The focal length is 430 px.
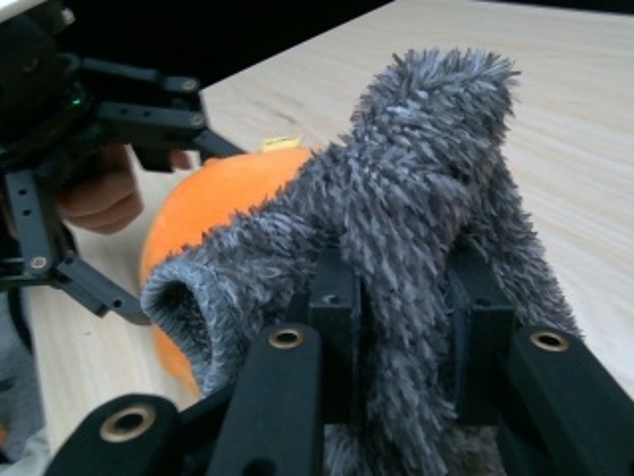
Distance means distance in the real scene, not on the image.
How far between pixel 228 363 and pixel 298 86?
0.45m

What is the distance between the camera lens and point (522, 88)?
1.199ft

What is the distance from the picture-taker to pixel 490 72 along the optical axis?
8.7 cm

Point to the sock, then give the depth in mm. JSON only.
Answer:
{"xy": [417, 169], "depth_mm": 82}

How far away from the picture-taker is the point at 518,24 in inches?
18.56

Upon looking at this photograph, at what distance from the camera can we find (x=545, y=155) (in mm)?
290

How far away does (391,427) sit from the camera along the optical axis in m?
0.08

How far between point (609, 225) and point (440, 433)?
0.22 metres

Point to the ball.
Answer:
(218, 195)

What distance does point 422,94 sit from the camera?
0.09 m

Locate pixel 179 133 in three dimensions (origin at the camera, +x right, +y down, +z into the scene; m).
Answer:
(-0.064, -0.049, 0.208)

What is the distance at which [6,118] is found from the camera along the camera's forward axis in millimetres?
196

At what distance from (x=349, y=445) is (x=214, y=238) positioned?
0.168ft

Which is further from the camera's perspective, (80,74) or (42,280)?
(80,74)

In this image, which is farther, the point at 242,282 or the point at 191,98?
the point at 191,98

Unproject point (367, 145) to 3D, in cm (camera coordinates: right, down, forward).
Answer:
(1.1, -1.9, 9.0)

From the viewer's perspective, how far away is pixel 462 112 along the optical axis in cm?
8.5

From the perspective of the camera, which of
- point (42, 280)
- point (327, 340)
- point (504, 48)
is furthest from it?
point (504, 48)
